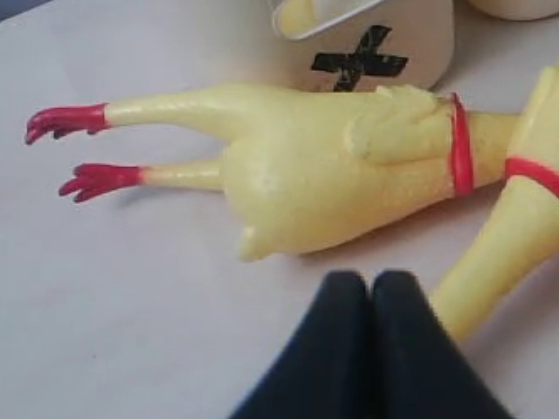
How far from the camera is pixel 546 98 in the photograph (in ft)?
1.198

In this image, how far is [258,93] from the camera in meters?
0.410

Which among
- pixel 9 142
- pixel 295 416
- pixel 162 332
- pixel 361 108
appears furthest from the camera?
pixel 9 142

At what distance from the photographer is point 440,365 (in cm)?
9.0

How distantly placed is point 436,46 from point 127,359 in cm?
24.1

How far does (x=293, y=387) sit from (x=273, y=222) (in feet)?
1.040

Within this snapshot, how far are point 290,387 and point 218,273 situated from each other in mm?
375

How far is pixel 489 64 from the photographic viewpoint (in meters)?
0.506

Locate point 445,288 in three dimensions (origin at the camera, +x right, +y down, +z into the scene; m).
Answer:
(0.071, 0.034, 0.355)

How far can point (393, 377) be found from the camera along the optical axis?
0.292 feet

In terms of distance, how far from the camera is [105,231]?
0.499 m

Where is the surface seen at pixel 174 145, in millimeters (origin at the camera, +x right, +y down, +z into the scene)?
(-66, -41, 529)

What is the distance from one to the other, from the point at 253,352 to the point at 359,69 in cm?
16.1

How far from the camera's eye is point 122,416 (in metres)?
0.424

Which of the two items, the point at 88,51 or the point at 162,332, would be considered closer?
the point at 162,332

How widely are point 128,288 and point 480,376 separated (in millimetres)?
195

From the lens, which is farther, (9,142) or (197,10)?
(9,142)

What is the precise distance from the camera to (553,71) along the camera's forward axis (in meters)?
0.369

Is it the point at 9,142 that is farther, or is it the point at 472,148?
the point at 9,142

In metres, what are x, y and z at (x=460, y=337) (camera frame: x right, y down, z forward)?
(0.077, 0.054, 0.355)

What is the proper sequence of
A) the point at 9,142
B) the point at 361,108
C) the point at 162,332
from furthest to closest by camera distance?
the point at 9,142, the point at 162,332, the point at 361,108

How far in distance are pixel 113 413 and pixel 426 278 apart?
0.165 metres

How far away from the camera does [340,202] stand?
40.0 centimetres
